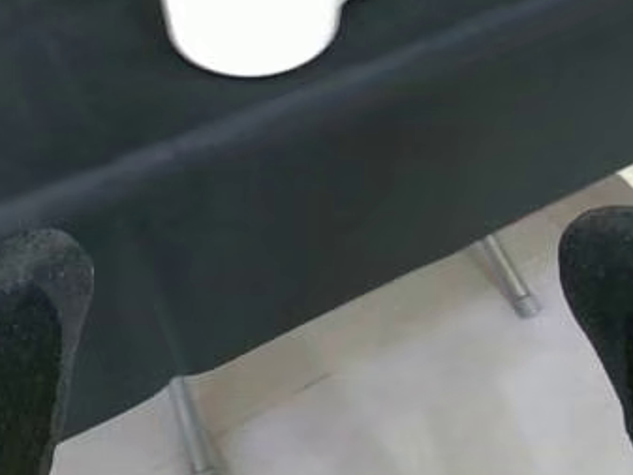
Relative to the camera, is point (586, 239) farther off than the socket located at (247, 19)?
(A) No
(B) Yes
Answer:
(A)
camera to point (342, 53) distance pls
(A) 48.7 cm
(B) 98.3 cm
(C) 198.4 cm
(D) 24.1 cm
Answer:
(D)
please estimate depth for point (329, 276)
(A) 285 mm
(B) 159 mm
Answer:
(A)
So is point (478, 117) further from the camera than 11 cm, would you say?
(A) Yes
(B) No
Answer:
(A)
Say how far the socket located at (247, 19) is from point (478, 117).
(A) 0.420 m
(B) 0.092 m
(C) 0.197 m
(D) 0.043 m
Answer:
(B)
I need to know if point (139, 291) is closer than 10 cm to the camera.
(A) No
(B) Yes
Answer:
(A)
